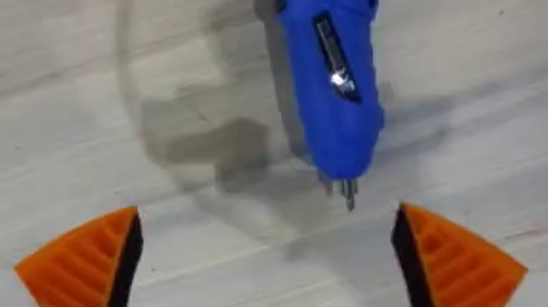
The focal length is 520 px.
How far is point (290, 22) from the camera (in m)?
0.28
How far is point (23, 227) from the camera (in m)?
0.34
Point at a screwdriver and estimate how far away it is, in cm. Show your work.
Location: (327, 2)
Edge pixels: (293, 79), (374, 66)
Size in pixels = sqrt((374 - 293)^2 + (79 - 66)^2) = 82 px
True size ≈ 4.4 cm
Distance = focal length * true size / size in pixels = 520 * 4.4 / 82 = 27.9 cm
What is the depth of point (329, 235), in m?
0.36
